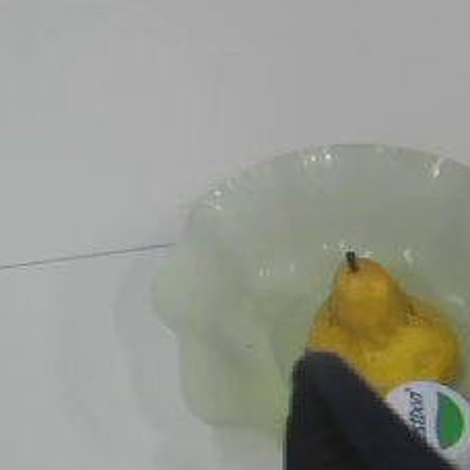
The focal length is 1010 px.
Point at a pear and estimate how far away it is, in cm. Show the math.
Position in the image: (365, 320)
Endpoints: (328, 297), (456, 376)
Span in the image = sqrt((456 - 328)^2 + (376 - 297)^2) = 150 px
True span ≈ 7.6 cm
Distance = focal length * true span / span in the image = 1010 * 7.6 / 150 = 51.2 cm
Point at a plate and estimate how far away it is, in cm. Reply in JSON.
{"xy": [275, 254], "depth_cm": 60.4}
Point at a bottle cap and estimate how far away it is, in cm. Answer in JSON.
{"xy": [435, 419], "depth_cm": 33.8}
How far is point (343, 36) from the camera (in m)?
0.762
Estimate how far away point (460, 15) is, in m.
0.759
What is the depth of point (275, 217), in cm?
60.5
